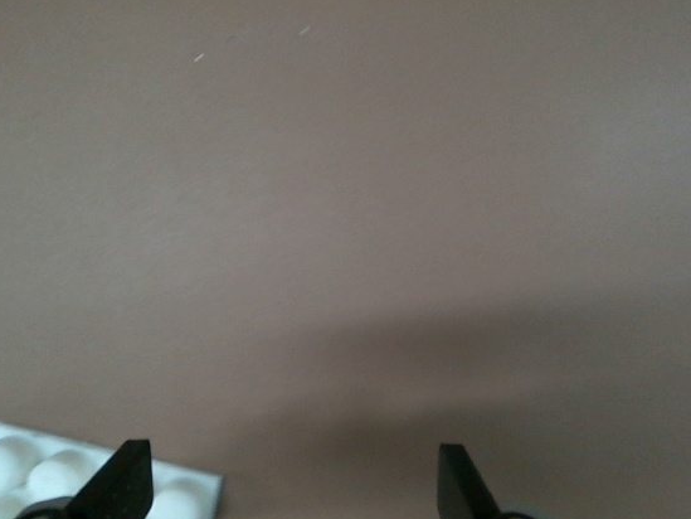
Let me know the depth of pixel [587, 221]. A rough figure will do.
Roughly 11 inches
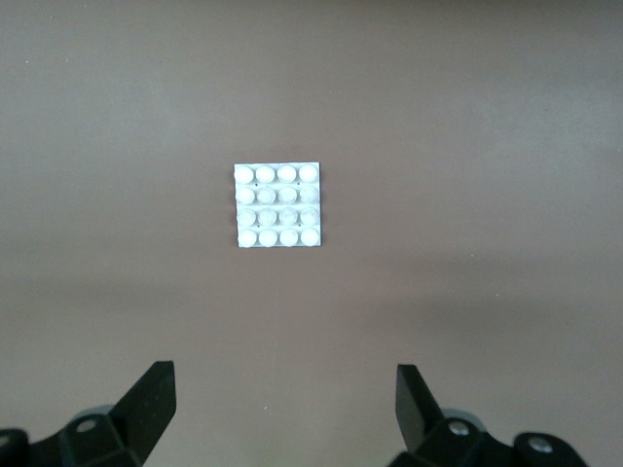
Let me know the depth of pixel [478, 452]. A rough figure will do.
Roughly 4 inches
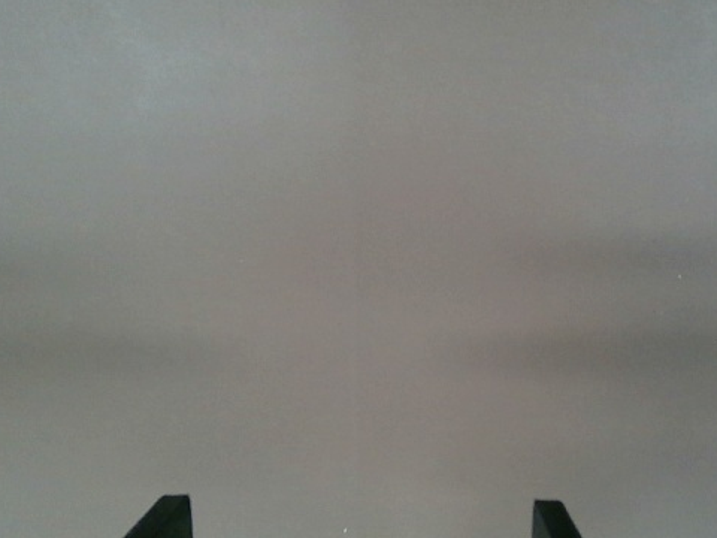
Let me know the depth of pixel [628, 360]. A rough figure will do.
Roughly 21 inches
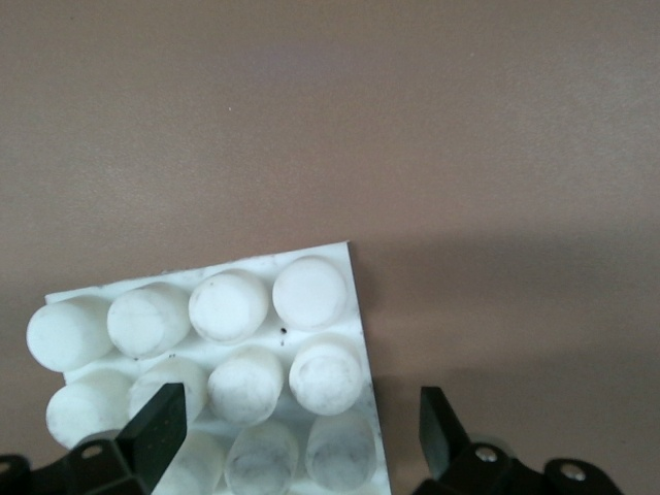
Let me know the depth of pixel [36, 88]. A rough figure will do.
Roughly 6 inches
